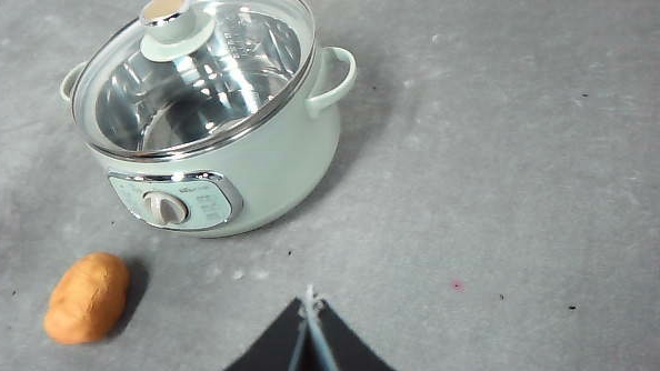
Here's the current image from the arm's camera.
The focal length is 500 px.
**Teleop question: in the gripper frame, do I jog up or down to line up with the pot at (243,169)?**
It's down in the gripper's frame.

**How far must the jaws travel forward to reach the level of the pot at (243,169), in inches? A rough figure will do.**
About 11 inches along the axis.

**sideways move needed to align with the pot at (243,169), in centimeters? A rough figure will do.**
Looks like 6 centimeters to the left.

